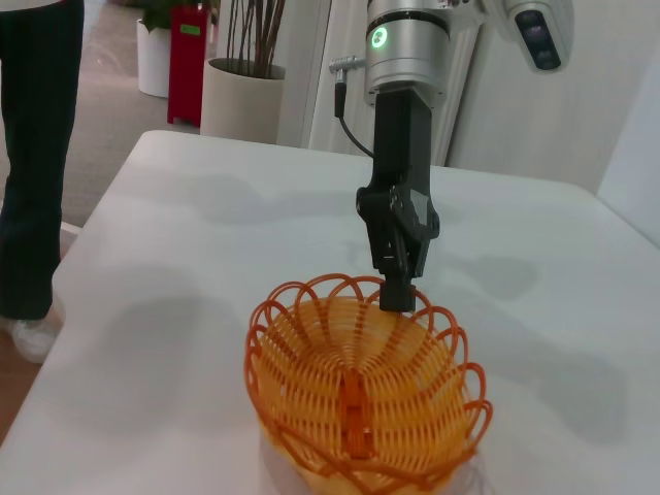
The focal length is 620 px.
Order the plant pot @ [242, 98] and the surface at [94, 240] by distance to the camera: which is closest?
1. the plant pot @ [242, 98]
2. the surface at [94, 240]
2
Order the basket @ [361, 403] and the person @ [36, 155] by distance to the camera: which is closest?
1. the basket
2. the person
1
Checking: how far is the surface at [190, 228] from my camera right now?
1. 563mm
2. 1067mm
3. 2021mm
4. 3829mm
1
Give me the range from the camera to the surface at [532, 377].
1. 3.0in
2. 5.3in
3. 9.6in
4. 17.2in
4
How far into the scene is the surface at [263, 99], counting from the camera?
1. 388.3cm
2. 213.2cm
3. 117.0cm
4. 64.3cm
2
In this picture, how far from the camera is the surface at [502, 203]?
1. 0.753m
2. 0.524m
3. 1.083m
1
